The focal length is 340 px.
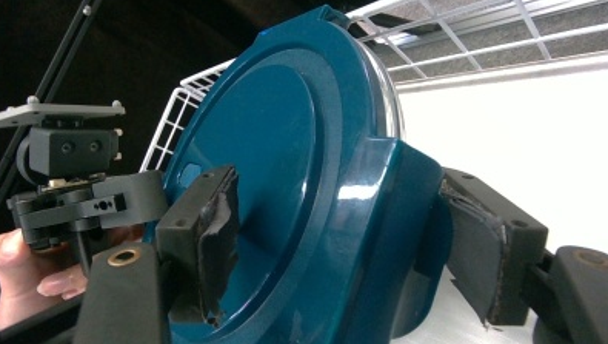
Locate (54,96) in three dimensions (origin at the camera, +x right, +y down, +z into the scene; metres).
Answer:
(-0.721, -0.218, 0.961)

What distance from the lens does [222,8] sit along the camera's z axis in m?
1.246

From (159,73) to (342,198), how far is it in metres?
1.227

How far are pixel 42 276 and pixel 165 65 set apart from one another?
3.531ft

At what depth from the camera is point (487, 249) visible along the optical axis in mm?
75

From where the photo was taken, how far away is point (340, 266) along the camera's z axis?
0.066 meters

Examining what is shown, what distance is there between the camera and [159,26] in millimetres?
1113

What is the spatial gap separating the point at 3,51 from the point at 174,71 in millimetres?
449

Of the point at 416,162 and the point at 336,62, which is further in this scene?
the point at 336,62

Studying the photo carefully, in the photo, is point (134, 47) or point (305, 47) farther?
point (134, 47)

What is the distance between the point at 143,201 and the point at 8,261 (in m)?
0.100

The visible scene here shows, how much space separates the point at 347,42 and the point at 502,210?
57mm

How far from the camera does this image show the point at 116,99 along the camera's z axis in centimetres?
106.2

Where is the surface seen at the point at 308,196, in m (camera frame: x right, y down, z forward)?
(0.001, 0.006, 0.083)

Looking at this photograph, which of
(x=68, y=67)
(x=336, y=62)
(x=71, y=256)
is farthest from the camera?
(x=68, y=67)

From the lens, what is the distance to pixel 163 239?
7.2cm

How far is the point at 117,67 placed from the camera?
41.21 inches

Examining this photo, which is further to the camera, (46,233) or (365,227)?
(46,233)

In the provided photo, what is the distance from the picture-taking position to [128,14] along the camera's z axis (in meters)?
1.042

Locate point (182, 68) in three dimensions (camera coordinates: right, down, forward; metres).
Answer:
(-0.434, -0.369, 1.191)

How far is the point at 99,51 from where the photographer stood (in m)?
1.004

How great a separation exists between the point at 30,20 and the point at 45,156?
957mm

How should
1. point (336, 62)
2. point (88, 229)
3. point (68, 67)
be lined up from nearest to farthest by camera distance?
point (336, 62), point (88, 229), point (68, 67)
